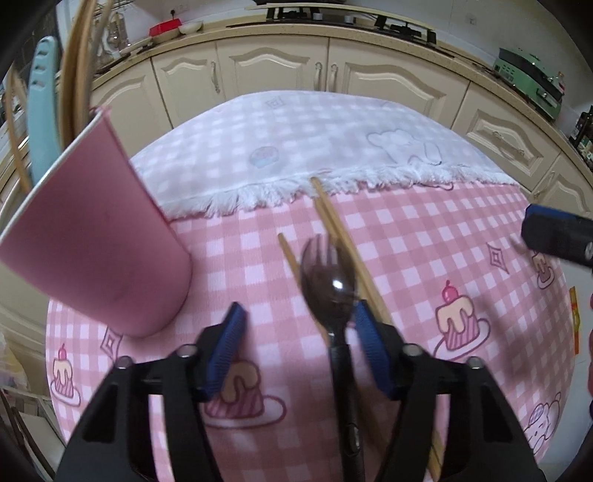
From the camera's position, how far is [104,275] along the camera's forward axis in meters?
0.07

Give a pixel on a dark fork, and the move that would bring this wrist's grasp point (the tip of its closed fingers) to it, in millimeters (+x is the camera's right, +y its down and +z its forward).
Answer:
(329,281), offset (16, -18, -15)

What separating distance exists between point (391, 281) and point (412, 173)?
0.334 feet

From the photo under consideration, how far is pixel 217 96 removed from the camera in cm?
72.1

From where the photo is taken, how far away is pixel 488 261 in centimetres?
13.9

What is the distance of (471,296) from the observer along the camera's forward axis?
0.12 m

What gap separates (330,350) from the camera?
0.11m

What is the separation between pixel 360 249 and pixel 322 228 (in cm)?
2.9

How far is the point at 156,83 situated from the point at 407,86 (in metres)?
1.04

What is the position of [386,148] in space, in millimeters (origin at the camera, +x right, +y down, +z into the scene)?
(85, -98, 197)

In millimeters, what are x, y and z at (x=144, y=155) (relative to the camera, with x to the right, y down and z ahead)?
(-176, -105, 200)

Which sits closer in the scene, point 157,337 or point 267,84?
point 157,337

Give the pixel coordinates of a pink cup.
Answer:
(92, 244)

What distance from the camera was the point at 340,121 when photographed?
0.22 meters

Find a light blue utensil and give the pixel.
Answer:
[40,111]

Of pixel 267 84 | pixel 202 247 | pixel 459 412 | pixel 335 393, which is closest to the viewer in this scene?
pixel 459 412

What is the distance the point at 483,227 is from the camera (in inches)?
6.10

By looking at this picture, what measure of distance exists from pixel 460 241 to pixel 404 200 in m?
0.06

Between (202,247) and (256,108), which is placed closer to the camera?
(202,247)

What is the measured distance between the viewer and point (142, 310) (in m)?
0.09
